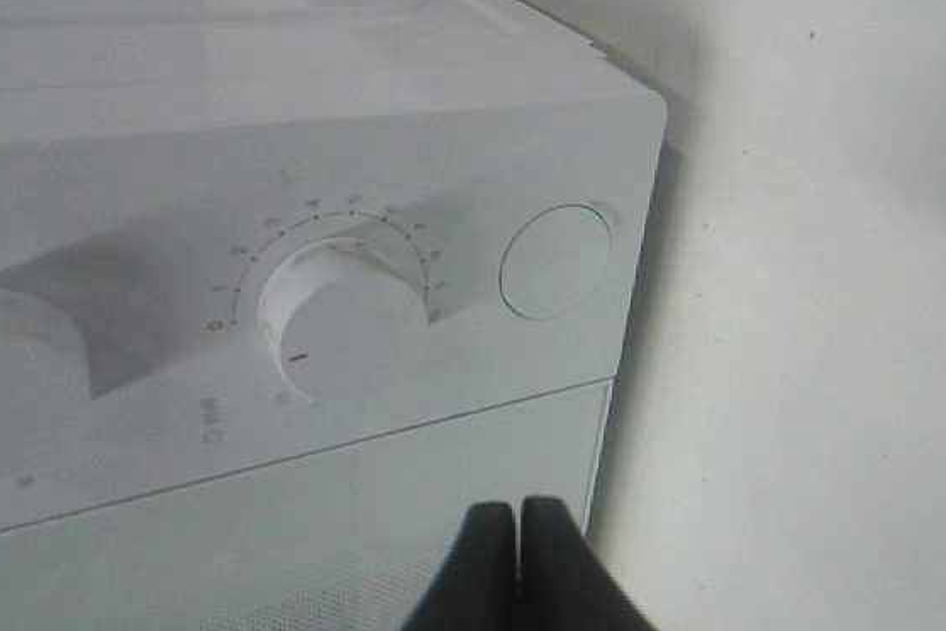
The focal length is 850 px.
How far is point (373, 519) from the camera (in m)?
0.252
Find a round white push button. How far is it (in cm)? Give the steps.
Position in the image: (558, 260)
Edge pixels: (509, 308), (600, 217)
Apparent size = sqrt((600 - 509)**2 + (308 - 217)**2) = 129 px
Real size ~ 3.5 cm
Distance = focal length * real size / apparent size = 850 * 3.5 / 129 = 23.1 cm
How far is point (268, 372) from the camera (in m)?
0.210
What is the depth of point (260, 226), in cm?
19.0
